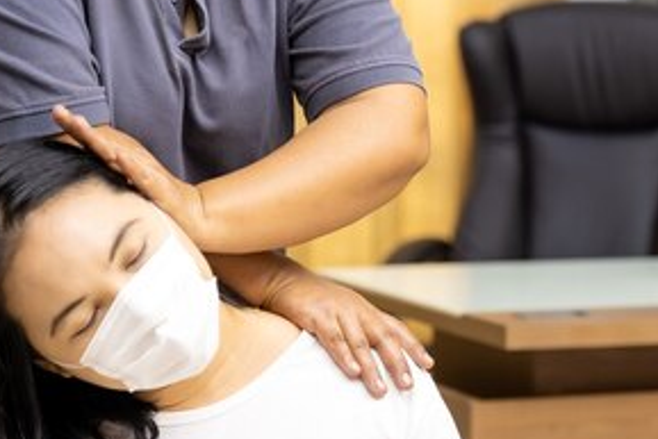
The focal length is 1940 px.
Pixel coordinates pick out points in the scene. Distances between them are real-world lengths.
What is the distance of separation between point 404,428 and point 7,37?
45 cm

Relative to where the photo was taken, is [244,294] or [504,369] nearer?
[244,294]

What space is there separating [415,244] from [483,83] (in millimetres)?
398

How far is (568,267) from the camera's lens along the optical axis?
312 cm

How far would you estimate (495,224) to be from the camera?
399 centimetres

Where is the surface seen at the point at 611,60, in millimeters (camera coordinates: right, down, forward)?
(580, -327, 3964)

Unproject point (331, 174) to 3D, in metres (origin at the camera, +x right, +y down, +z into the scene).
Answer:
(0.00, -0.04, 1.63)

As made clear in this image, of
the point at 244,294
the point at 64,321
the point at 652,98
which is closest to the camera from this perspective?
the point at 64,321

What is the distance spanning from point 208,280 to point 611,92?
8.45ft

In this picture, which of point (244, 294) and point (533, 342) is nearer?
point (244, 294)

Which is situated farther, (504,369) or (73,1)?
(504,369)

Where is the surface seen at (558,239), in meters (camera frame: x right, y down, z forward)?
(0.48, 0.04, 4.01)

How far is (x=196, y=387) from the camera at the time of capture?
5.13 ft

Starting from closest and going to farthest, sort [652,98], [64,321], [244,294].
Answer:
[64,321]
[244,294]
[652,98]

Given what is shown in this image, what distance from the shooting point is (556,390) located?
2.51 m

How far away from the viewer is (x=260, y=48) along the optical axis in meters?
1.69

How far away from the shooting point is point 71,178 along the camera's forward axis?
4.81 feet

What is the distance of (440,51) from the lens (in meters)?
4.21

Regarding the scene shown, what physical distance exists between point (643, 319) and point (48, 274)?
120cm

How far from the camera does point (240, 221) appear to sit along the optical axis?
1586mm

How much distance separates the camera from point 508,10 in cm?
415

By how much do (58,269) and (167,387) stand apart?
0.52 feet

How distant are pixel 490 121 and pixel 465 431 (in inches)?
65.3
